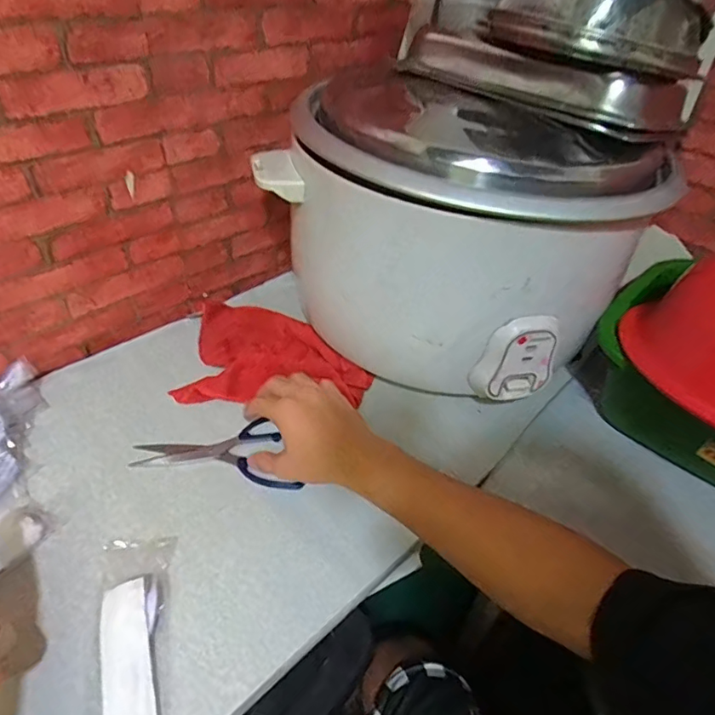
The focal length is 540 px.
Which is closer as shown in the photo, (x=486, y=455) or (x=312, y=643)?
(x=312, y=643)

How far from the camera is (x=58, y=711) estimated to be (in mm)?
391

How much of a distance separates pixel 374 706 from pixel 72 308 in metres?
0.59

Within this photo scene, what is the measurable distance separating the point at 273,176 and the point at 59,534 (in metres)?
0.41

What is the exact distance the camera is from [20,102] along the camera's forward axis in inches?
19.44

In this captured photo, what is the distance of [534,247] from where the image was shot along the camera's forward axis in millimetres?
490

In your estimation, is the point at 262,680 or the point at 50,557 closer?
the point at 262,680

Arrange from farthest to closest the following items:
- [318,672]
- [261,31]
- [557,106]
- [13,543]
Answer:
[318,672] → [261,31] → [557,106] → [13,543]

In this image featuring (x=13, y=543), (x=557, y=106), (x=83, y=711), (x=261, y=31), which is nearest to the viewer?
(x=83, y=711)

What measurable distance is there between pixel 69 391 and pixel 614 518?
622 millimetres

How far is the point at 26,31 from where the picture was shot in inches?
18.53

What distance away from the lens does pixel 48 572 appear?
46.5 centimetres

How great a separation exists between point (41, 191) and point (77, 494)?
0.993 ft

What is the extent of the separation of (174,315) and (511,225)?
1.553 ft

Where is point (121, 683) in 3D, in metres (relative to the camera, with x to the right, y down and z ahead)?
(-0.174, 0.240, 0.398)

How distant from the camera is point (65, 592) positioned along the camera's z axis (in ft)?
1.49

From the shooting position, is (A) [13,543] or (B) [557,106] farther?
(B) [557,106]

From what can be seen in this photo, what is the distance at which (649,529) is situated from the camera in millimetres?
575

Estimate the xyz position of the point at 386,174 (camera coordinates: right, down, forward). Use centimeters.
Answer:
(2.5, -16.3, 48.4)

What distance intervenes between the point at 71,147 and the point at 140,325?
24.1cm

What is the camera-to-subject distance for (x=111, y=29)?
517 mm

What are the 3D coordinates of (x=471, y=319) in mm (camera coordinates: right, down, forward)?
(116, -38, 550)

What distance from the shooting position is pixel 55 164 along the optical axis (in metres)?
0.54
